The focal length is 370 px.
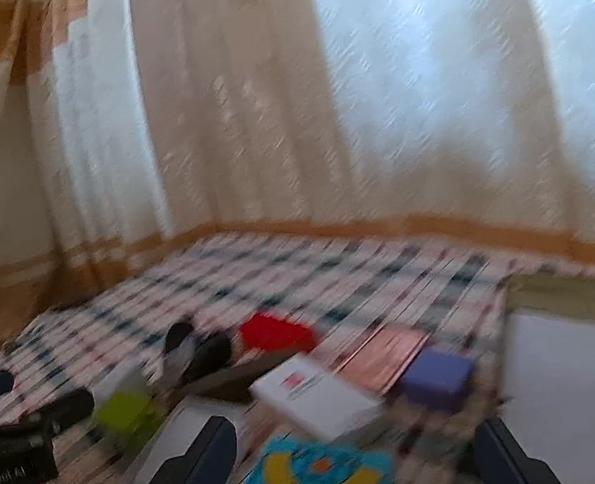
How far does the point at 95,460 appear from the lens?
0.208 metres

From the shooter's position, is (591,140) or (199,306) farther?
(199,306)

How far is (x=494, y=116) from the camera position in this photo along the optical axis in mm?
349

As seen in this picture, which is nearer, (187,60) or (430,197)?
(430,197)

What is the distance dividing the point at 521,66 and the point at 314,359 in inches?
13.73

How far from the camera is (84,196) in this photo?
3.286 ft

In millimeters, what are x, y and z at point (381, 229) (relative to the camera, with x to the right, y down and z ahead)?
(113, -19, 499)

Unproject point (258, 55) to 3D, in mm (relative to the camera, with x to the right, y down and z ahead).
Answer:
(-66, -284, 509)

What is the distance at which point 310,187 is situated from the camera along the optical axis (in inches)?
21.65

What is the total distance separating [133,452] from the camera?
7.99 inches

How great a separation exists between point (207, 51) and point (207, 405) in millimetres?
566

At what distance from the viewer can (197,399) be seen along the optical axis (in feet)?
0.745

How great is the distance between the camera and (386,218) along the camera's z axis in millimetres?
494

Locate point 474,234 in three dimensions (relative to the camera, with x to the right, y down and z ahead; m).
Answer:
(0.217, -0.016, 0.425)

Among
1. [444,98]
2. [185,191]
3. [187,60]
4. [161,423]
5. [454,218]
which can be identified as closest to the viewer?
[161,423]

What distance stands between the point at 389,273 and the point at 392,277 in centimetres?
1.3

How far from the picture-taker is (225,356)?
11.53 inches

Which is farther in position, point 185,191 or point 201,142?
point 185,191

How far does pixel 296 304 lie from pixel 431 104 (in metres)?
0.297

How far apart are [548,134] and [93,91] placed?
90.5 cm

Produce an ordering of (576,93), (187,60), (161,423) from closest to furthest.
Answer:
1. (161,423)
2. (576,93)
3. (187,60)

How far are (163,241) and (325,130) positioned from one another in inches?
18.31

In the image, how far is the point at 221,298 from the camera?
1.419 ft
